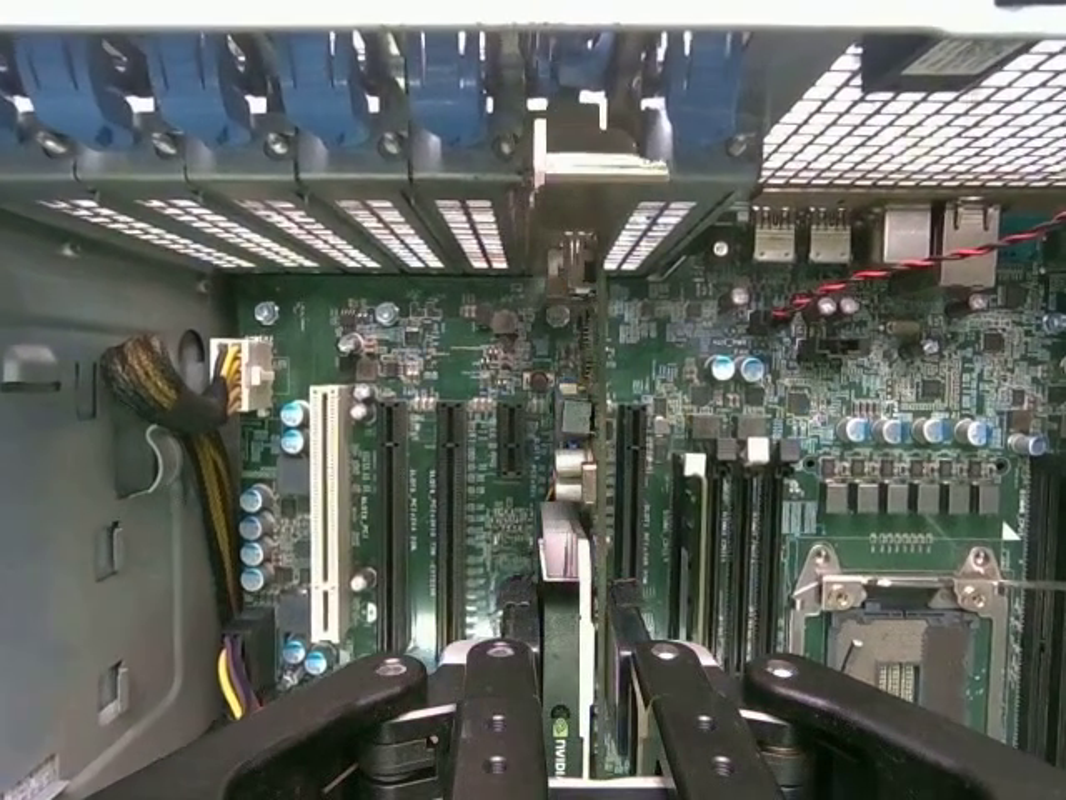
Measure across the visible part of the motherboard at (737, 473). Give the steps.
Real size ≈ 27.4 cm
Edge pixels: (241, 439), (1029, 493)
Size in the image = sqrt((1029 - 241)^2 + (493 - 439)^2) = 790 px
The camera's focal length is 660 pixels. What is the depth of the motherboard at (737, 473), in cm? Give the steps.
Depth = focal length * real size / size in the image = 660 * 27.4 / 790 = 22.9 cm
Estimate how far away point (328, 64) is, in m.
0.100
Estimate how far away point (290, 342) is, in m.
0.225
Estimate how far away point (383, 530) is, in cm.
22.6
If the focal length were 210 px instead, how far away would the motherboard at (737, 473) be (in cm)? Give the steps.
Depth = focal length * real size / size in the image = 210 * 27.4 / 790 = 7.3 cm
